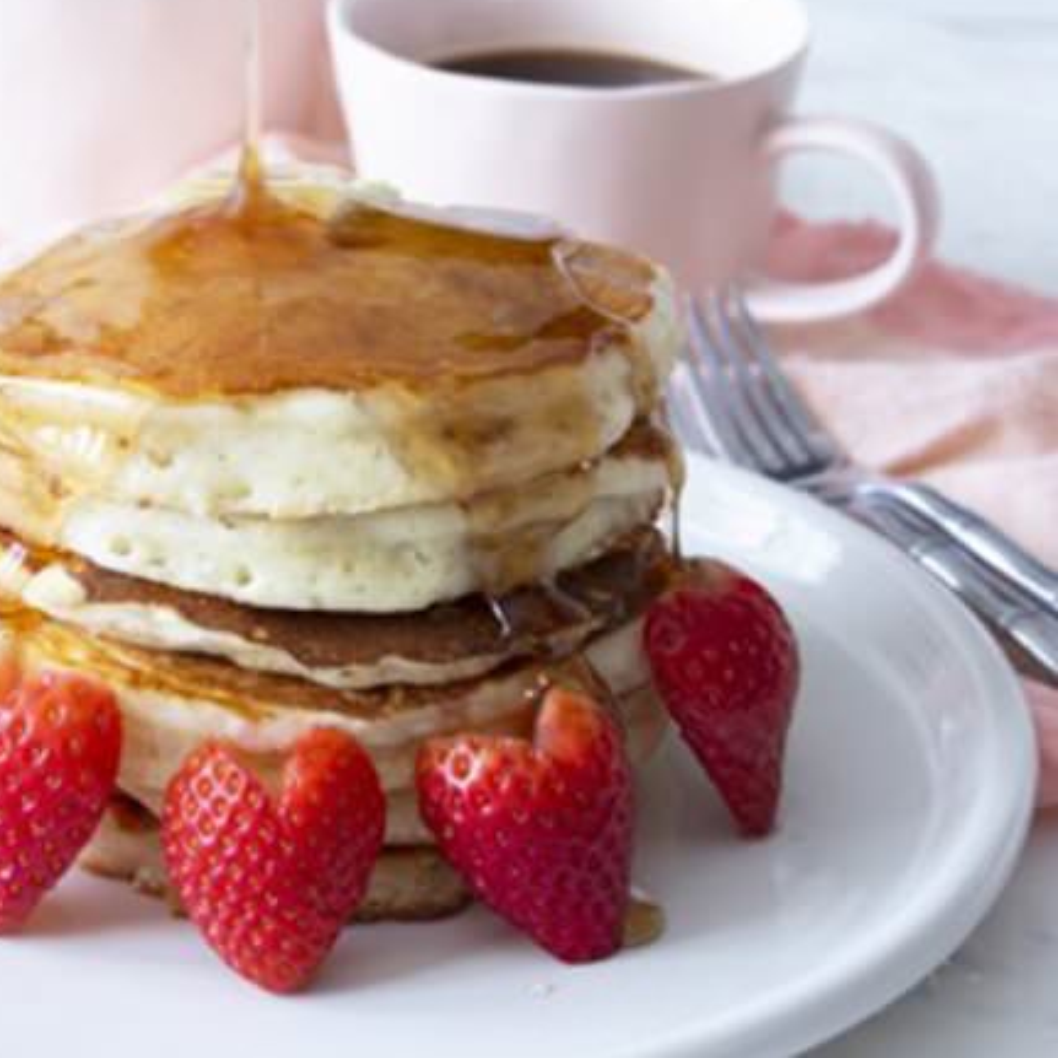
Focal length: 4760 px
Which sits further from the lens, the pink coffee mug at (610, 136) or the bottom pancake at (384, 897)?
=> pink coffee mug
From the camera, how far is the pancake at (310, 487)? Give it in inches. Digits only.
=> 26.3
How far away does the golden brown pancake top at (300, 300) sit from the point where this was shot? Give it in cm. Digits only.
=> 69.2
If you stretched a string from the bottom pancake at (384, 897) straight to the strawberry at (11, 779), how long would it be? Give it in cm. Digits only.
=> 5.8
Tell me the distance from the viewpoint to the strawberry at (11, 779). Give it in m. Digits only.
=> 0.668
